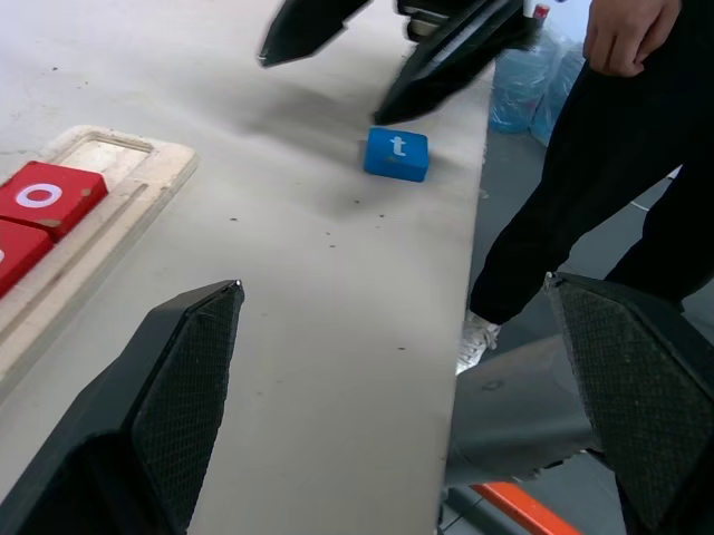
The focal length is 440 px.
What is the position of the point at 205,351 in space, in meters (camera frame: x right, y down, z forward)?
(-0.027, 0.015, 0.080)

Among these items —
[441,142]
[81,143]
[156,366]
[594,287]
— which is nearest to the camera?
[156,366]

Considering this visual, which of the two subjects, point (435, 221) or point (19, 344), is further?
point (435, 221)

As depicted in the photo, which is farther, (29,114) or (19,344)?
(29,114)

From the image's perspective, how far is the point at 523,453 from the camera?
324 mm

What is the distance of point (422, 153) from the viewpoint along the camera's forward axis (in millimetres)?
217

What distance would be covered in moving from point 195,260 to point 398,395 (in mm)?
88

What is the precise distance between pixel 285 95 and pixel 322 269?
0.138 meters

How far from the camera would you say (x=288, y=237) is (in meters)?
0.177

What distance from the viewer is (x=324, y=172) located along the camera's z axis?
21.2 cm

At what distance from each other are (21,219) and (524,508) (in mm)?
819

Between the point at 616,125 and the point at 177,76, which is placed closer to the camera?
the point at 177,76

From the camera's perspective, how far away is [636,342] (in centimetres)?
7.1

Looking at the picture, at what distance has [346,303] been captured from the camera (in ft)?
0.520

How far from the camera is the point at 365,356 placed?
0.144 m

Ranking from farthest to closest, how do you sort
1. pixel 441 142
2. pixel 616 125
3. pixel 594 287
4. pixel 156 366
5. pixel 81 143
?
pixel 616 125, pixel 441 142, pixel 81 143, pixel 594 287, pixel 156 366

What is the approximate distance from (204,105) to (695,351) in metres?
0.239

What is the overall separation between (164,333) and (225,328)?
0.072 feet

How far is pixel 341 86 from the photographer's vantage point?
0.274 meters

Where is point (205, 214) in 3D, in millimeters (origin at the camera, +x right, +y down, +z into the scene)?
(-61, -23, 179)

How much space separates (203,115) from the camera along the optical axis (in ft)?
0.750

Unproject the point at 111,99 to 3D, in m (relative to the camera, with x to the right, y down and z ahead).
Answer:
(-0.127, -0.089, 0.225)

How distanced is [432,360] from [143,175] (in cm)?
13.9
